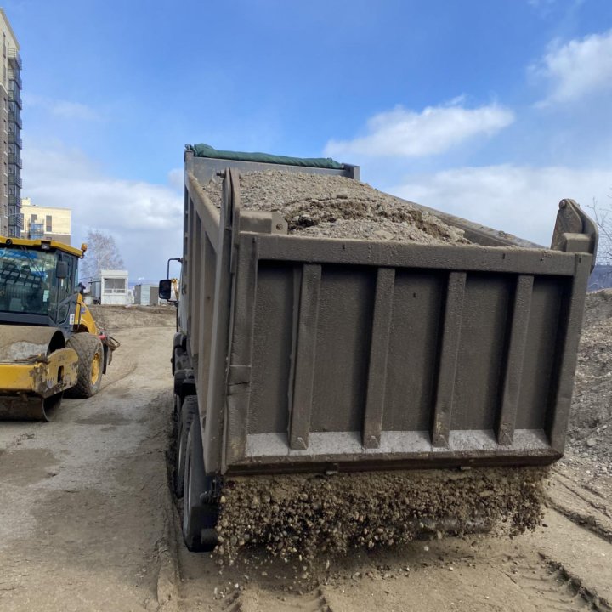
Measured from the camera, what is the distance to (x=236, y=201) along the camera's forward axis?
93.7 inches

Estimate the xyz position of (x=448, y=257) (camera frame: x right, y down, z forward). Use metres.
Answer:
(0.71, -0.24, 2.62)

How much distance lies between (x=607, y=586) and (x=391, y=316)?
2.13 m

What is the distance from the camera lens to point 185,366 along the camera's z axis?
5102 mm

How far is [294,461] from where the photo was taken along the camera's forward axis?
2.55 meters

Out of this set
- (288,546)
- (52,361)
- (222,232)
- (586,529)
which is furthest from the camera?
(52,361)

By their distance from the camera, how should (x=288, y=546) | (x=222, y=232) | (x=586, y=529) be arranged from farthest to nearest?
(x=586, y=529) > (x=288, y=546) > (x=222, y=232)

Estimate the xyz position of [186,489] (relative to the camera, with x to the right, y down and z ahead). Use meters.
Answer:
(-0.78, 1.19, 3.41)

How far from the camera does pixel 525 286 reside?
106 inches

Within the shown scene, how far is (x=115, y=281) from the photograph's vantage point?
33.8 meters

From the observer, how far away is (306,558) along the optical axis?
2.99 meters

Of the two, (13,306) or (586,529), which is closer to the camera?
(586,529)

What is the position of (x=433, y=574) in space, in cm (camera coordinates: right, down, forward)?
(77, 161, 315)

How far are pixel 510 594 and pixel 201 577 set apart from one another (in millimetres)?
1802

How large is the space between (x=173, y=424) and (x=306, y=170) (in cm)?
360

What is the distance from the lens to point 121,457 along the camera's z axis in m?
5.48

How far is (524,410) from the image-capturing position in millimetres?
2846

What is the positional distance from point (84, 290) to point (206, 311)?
6699 mm

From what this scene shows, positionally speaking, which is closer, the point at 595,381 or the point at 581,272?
the point at 581,272

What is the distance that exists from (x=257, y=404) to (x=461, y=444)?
111cm

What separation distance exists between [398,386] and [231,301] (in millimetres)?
982

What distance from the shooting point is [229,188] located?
2414 mm

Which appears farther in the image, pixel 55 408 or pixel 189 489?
pixel 55 408
